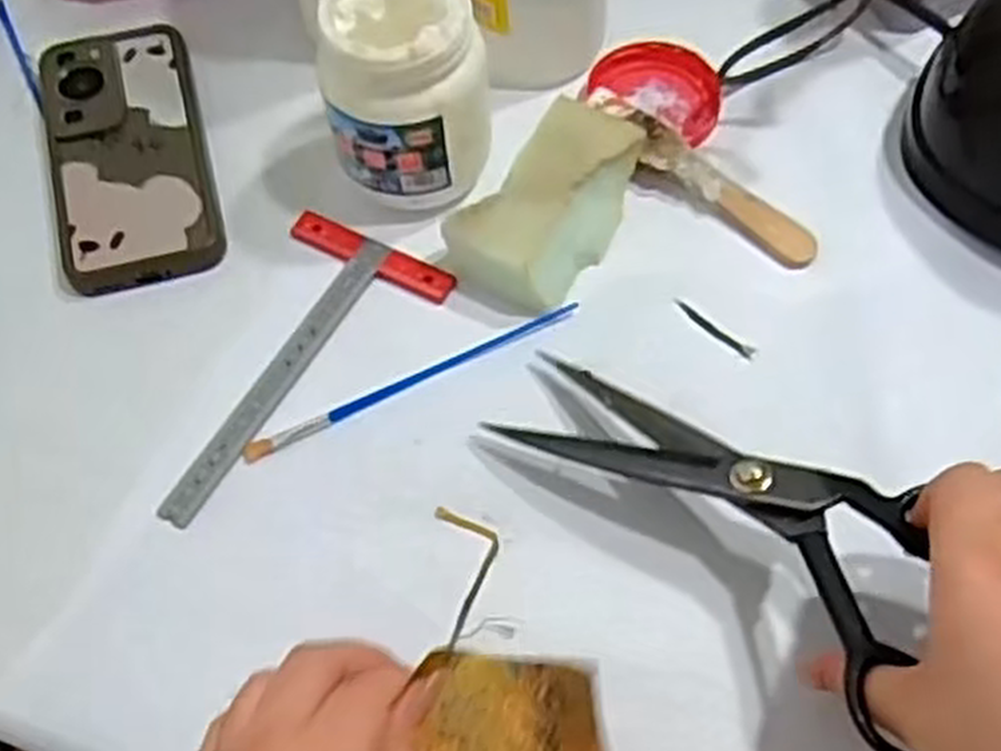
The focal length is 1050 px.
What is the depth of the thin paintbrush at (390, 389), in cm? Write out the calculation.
Opposite edges: (244, 456), (576, 309)
Real size across the view: about 16.7 cm
Size in the image = sqrt((576 - 244)^2 + (456 - 309)^2) = 363 px
Distance = focal length * real size / size in the image = 1050 * 16.7 / 363 = 48.3 cm
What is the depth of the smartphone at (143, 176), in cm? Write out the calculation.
Opposite edges: (99, 34), (150, 285)
Real size across the view: about 13.2 cm
Size in the image = sqrt((150 - 99)^2 + (285 - 34)^2) = 256 px
Distance = focal length * real size / size in the image = 1050 * 13.2 / 256 = 54.1 cm
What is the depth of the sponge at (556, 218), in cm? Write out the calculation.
Opposite edges: (628, 117), (470, 289)
Real size across the view: about 11.3 cm
Size in the image = sqrt((628 - 470)^2 + (289 - 117)^2) = 234 px
Distance = focal length * real size / size in the image = 1050 * 11.3 / 234 = 50.7 cm
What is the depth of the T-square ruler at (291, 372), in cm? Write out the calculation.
Opposite edges: (157, 512), (433, 266)
Real size across the view: about 17.2 cm
Size in the image = sqrt((433 - 157)^2 + (512 - 266)^2) = 370 px
Distance = focal length * real size / size in the image = 1050 * 17.2 / 370 = 48.8 cm
